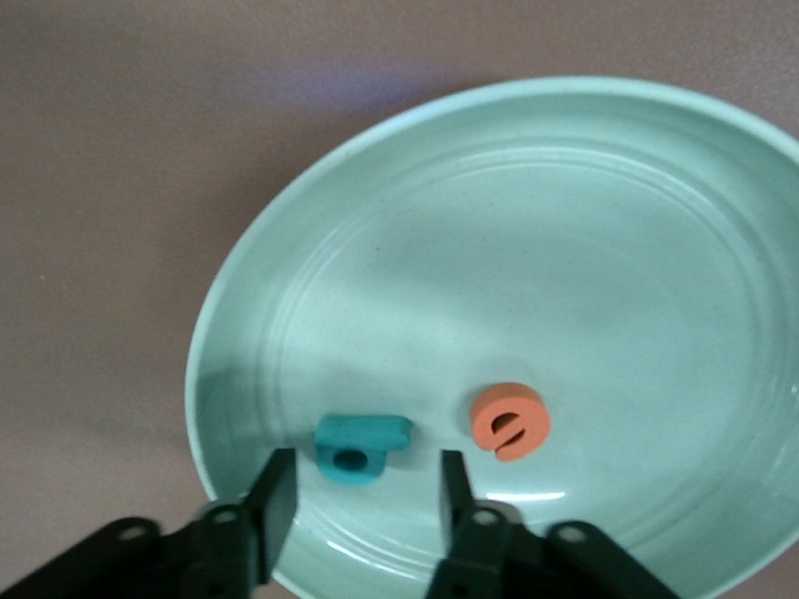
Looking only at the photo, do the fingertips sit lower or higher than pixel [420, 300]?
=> Lower.
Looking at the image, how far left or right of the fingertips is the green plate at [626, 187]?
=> 2.8 in right.
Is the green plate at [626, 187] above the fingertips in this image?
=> Yes.
